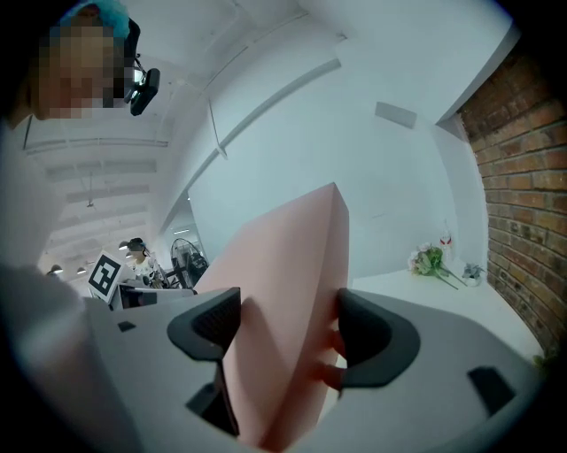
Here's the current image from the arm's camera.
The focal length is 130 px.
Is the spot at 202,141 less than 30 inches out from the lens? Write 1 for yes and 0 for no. 0
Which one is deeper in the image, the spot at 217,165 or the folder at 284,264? The spot at 217,165.
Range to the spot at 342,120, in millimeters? 660 millimeters.
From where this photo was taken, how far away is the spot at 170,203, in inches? 83.2 inches.
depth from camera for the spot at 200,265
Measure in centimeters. 145.9 centimeters.
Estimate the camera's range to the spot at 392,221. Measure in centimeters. 64.0 centimeters.
